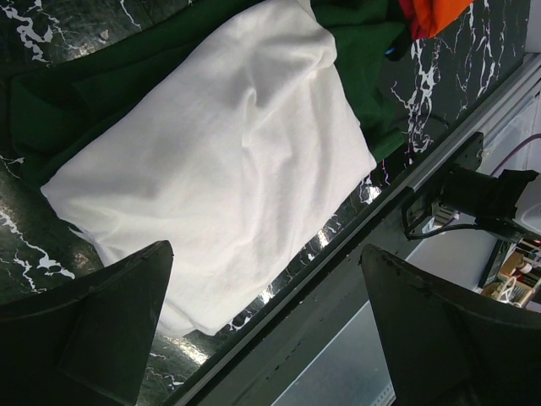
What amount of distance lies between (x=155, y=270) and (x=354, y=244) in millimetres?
344

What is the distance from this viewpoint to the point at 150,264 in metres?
0.118

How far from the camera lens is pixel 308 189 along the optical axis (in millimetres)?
277

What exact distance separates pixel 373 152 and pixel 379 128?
0.033m

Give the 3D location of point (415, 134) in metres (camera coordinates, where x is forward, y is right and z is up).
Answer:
(0.421, 0.185, 0.091)

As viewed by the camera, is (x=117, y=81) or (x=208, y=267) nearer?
(x=117, y=81)

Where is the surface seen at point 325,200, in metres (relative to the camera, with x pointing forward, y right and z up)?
(0.291, 0.047, 0.005)

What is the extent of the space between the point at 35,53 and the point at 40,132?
42mm

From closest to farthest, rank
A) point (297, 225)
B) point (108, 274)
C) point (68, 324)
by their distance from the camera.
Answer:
point (68, 324)
point (108, 274)
point (297, 225)

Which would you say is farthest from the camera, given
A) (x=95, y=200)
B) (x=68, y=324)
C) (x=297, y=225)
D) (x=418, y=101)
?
(x=418, y=101)

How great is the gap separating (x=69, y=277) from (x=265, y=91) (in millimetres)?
186

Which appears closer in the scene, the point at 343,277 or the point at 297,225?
the point at 297,225

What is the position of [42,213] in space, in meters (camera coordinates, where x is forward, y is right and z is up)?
(0.204, -0.143, -0.005)

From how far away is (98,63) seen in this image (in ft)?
0.624

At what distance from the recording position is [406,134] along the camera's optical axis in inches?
16.04

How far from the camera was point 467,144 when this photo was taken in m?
0.503

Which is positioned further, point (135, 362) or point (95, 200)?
point (95, 200)

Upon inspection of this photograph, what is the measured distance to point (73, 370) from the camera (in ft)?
0.242

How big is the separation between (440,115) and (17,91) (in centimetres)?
45.3

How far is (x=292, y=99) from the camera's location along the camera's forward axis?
247 millimetres

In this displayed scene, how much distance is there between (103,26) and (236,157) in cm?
10.6

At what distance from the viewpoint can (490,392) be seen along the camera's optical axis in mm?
64

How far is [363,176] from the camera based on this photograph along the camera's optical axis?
32.0cm
